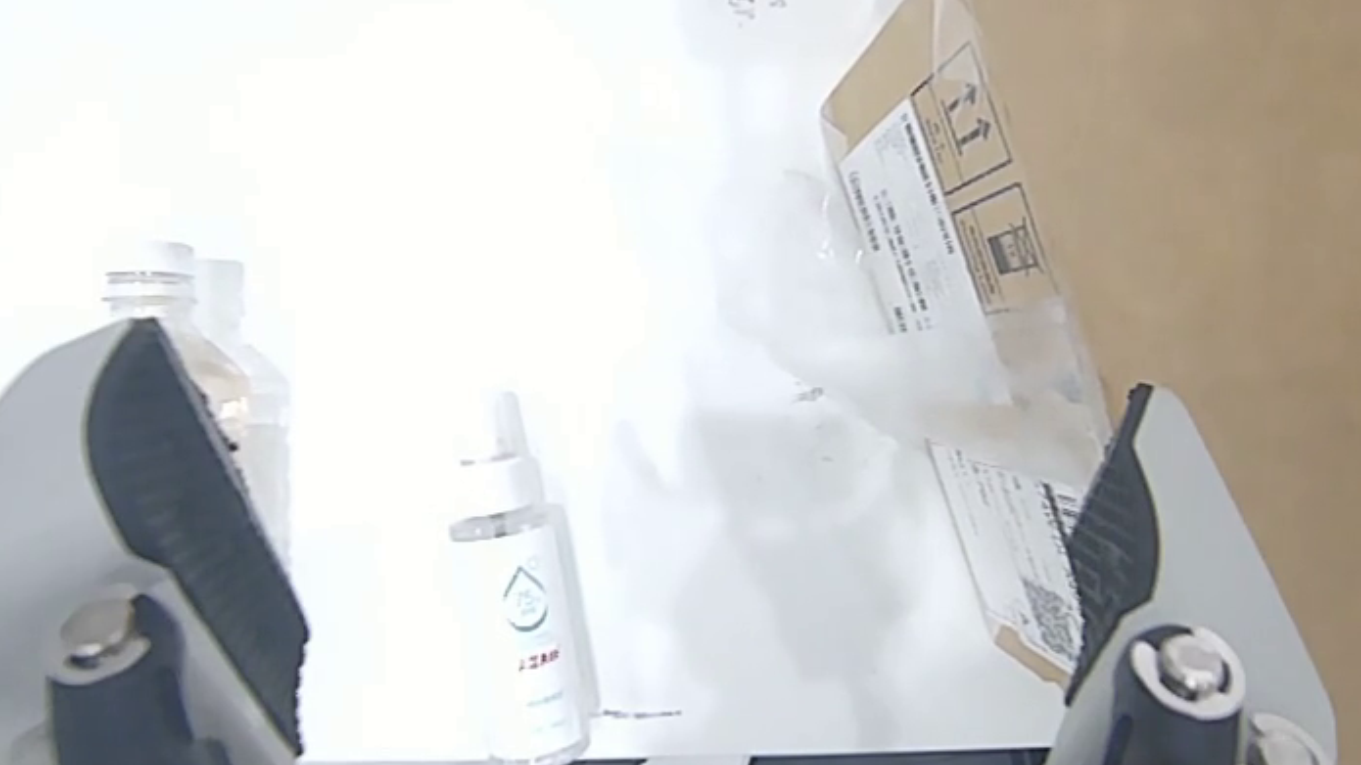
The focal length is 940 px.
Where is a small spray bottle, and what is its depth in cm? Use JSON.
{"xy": [508, 544], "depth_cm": 33.9}
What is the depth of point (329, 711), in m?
0.37
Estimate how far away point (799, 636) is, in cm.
38.7
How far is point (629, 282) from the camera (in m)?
0.38
